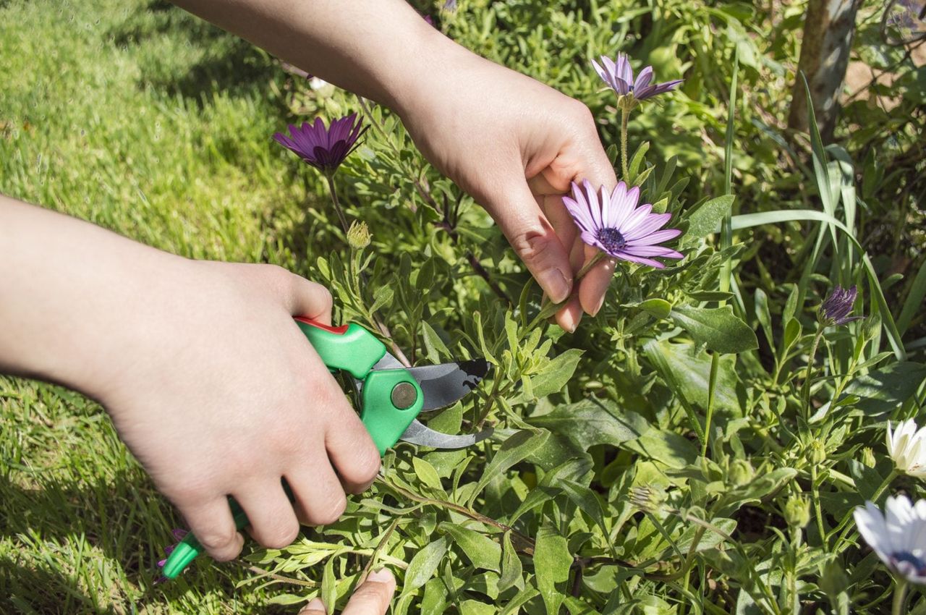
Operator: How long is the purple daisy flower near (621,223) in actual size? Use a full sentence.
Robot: The maximum extent of the purple daisy flower near (621,223) is roughly 6cm.
